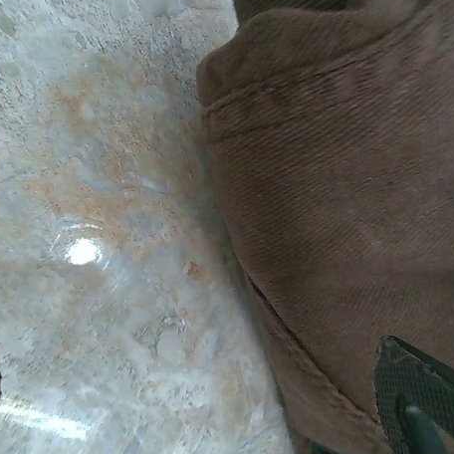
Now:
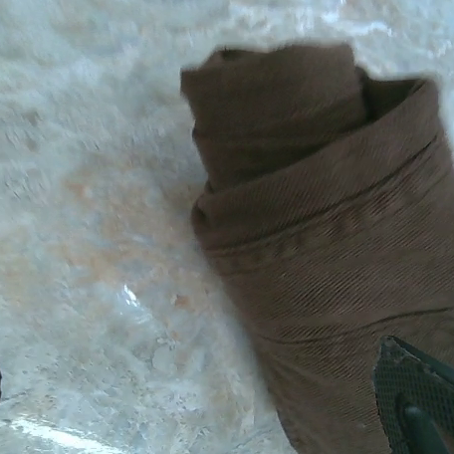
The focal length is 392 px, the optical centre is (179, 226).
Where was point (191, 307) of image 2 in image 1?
[206, 278]
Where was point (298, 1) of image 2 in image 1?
out of view
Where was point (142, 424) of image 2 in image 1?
[140, 427]
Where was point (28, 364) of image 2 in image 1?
out of view
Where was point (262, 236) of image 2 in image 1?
moved
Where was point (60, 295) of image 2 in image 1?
[40, 255]
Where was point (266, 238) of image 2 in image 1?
moved
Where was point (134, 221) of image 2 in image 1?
[145, 160]
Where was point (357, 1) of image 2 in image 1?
out of view
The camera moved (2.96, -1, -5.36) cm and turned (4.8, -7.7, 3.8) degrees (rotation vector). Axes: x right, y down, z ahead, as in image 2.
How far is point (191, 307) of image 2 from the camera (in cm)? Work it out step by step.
Same point in image 1: (206, 278)
Lens distortion: small
With the camera's turn undone = (206, 278) rotated by (-4.8, 7.7, -3.8) degrees = (265, 309)
Shift in x = 265 − 191 = 74 px
Pixels from centre = 265 − 179 = 86 px
Depth = (focal length × move right − pixels from centre × move ahead) ÷ shift = (392 × 2.96 − 86 × (-5.36)) ÷ 74 = (1160.32 − (-460.96)) ÷ 74 = 1621.28 ÷ 74 = 21.9 cm
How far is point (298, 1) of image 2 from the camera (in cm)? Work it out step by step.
Same point in image 1: out of view, so can't triangulate
Depth by eye ≈ 27.7 cm
